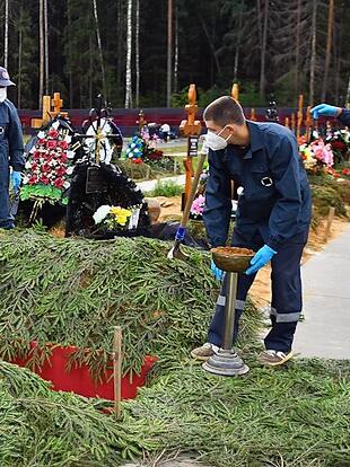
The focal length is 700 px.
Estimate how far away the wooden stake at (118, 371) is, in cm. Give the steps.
Edges: (117, 325), (116, 417)
True size ~ 38.5 cm
Apparent size = sqrt((117 - 116)**2 + (417 - 325)**2) = 92 px
Distance = focal length * true size / apparent size = 700 * 38.5 / 92 = 292.9 cm
